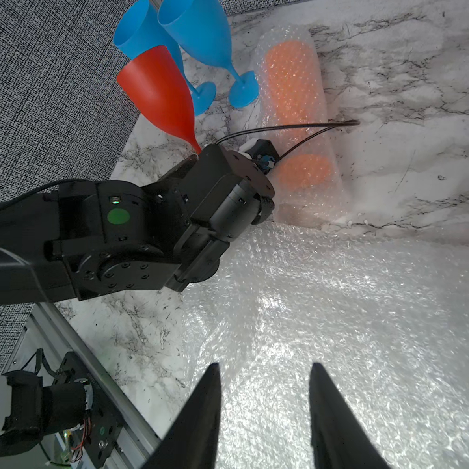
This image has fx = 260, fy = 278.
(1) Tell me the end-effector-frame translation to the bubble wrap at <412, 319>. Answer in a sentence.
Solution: Move 5.8 inches right, 4.2 inches down and 5.5 inches forward.
